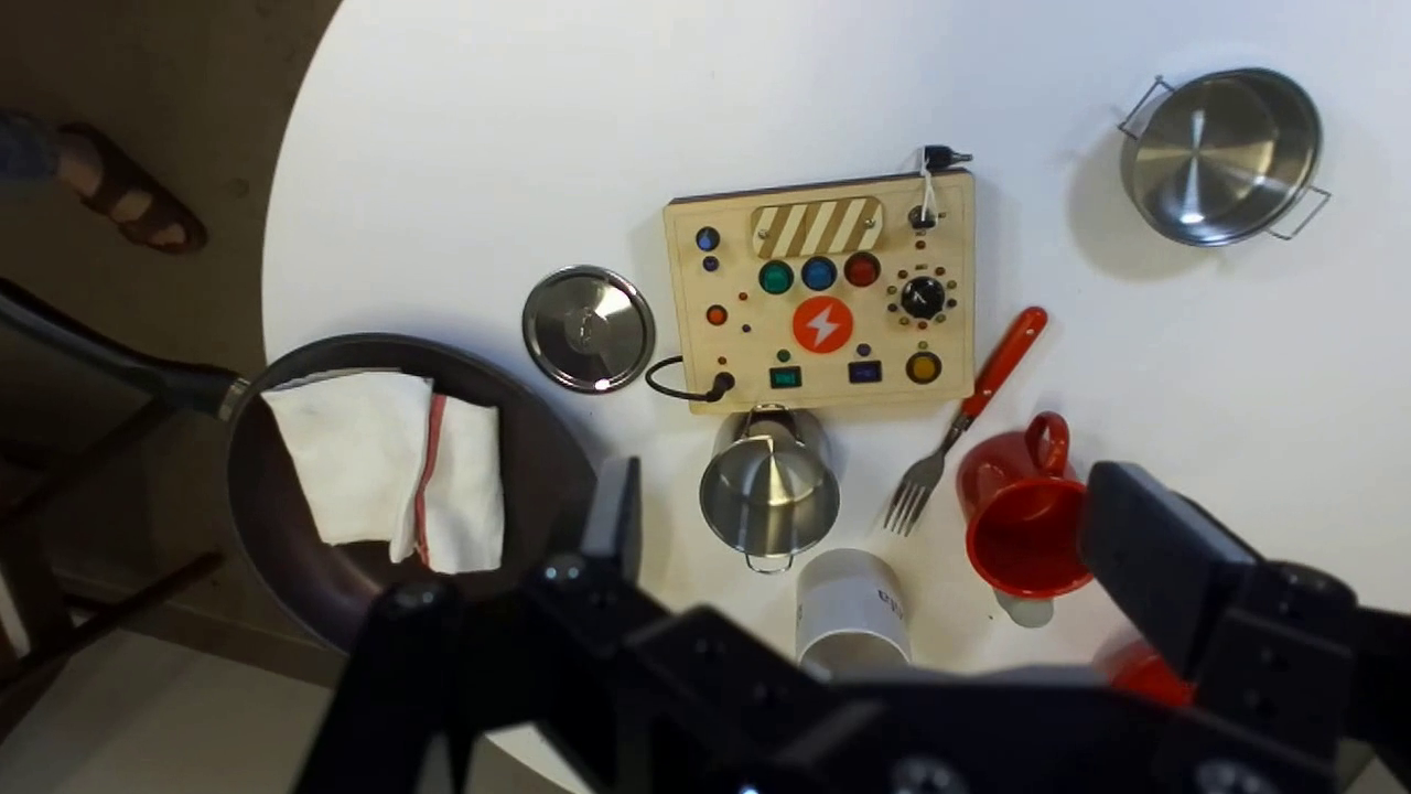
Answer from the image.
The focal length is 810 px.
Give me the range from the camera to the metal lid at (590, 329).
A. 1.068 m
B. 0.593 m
B

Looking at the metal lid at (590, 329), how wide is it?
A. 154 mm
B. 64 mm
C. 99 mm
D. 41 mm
C

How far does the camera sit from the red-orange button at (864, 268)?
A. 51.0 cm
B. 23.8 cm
A

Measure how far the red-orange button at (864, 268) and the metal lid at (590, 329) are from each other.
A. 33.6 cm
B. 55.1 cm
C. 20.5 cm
C

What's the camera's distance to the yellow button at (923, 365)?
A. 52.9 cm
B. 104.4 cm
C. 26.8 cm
A

